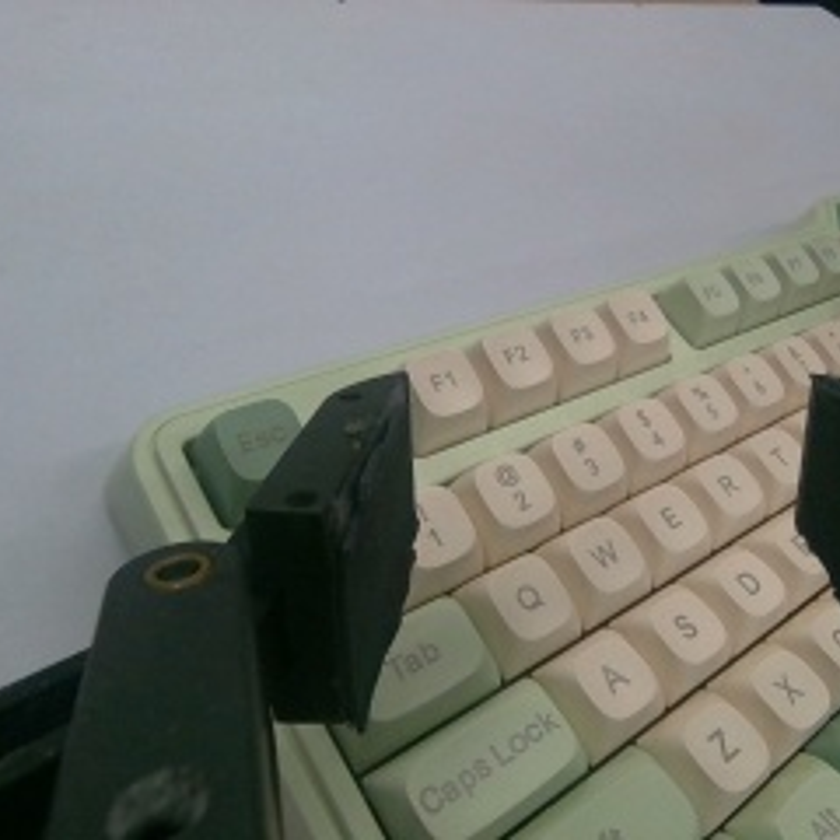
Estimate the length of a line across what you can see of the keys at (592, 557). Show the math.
Actual span ≈ 1.7 cm
Edge pixels: (575, 528), (622, 606)
Span in the image = √((622 - 575)² + (606 - 528)²) = 91 px
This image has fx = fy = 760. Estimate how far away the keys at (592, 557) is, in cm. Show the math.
Distance from the camera = focal length × actual span / span in the image = 760 × 1.7 / 91 = 14.2 cm
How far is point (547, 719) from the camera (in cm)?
12.0
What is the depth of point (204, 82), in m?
0.272
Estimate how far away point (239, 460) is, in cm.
12.7
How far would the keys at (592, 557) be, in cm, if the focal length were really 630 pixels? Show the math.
Distance from the camera = focal length × actual span / span in the image = 630 × 1.7 / 91 = 11.8 cm
